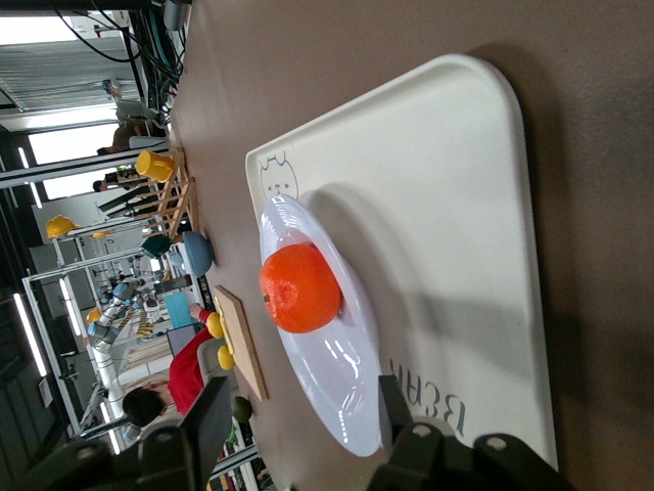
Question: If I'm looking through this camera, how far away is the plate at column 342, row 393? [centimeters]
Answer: 34.3

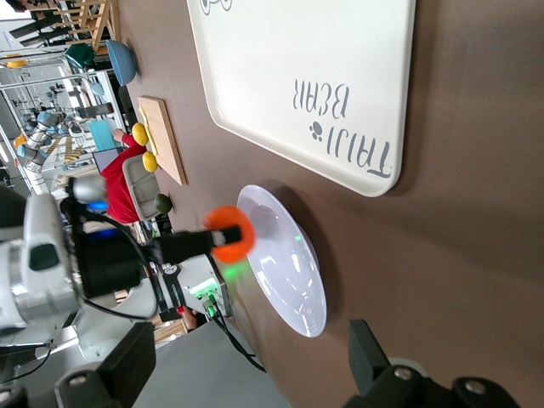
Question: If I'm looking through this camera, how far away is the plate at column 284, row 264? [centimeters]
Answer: 49.0

